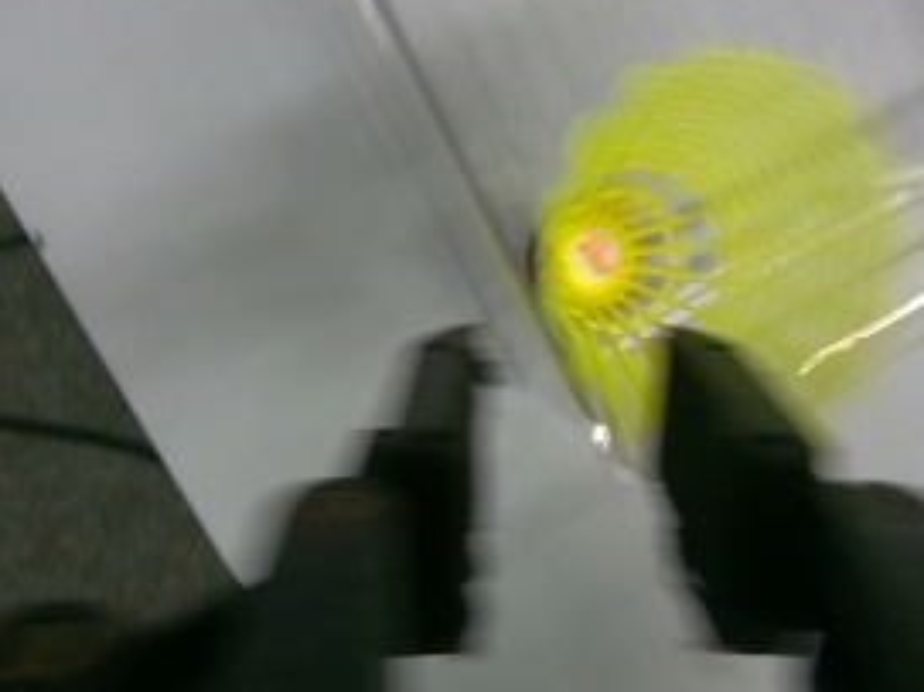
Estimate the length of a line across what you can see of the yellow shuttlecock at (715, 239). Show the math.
Physical span ≈ 10.7 cm
Opposite edges: (535, 288), (885, 195)
Apparent span = √((885 - 535)² + (288 - 195)²) = 362 px
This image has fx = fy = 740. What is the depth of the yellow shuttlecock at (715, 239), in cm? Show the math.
Distance = focal length · physical span / apparent span = 740 · 10.7 / 362 = 21.9 cm
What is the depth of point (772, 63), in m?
0.199
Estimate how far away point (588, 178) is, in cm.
19.7
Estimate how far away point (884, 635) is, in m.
0.058
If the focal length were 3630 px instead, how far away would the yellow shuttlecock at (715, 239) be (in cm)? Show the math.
Distance = focal length · physical span / apparent span = 3630 · 10.7 / 362 = 107.3 cm
